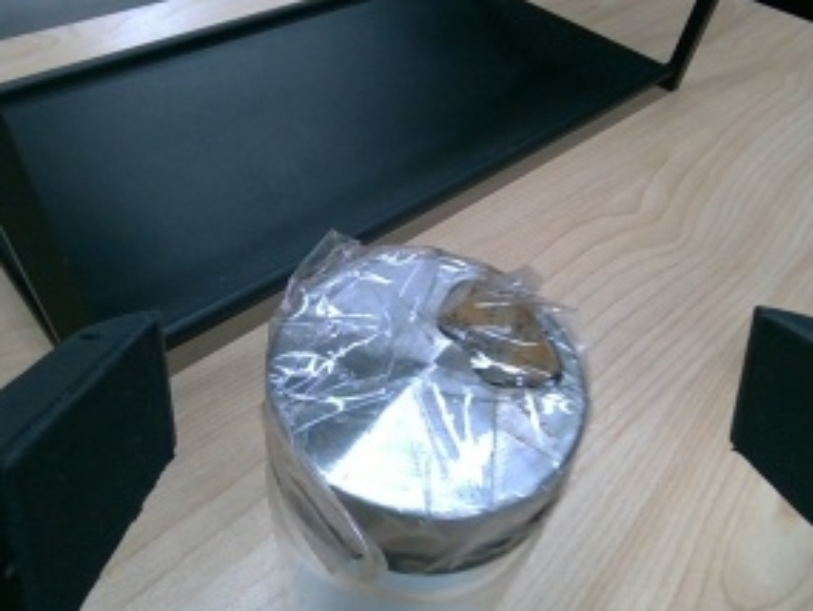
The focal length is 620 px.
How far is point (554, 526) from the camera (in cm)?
21.2
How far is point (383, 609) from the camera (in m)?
0.12
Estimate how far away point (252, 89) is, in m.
0.35
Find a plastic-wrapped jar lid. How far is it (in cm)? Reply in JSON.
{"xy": [429, 378], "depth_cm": 10.8}
